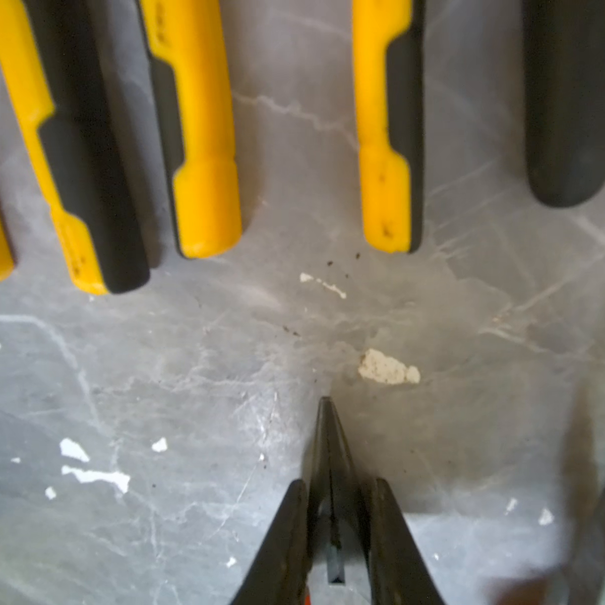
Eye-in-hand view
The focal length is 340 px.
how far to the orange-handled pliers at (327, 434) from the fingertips 0.8 in
